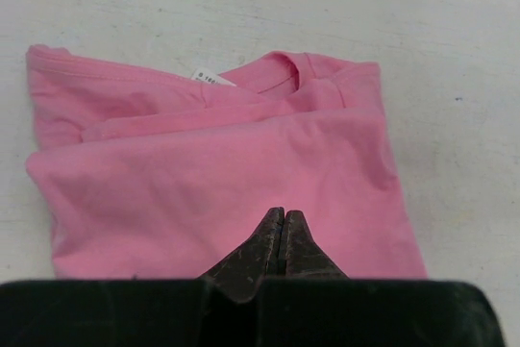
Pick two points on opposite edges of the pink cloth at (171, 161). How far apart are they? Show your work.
True span ~ 21.3 cm
Edges: (27, 161), (393, 161)
Span in pixels = 393 - 27 = 366 px
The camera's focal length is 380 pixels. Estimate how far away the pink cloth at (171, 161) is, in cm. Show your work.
Depth = focal length * true span / span in pixels = 380 * 21.3 / 366 = 22.1 cm
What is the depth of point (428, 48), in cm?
34.3
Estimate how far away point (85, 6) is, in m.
0.263
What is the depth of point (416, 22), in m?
0.347
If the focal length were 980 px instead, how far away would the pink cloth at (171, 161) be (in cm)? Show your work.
Depth = focal length * true span / span in pixels = 980 * 21.3 / 366 = 57.0 cm
